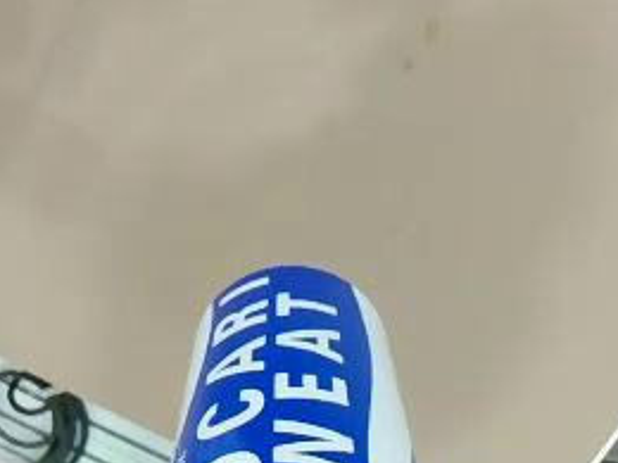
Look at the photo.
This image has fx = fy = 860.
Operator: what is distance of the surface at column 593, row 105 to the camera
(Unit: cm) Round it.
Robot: 45 centimeters
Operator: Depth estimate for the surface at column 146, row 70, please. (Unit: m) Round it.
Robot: 0.45 meters
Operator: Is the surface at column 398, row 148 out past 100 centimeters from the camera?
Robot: no
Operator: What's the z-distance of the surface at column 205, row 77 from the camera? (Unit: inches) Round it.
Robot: 18 inches
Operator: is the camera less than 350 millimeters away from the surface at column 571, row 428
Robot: no
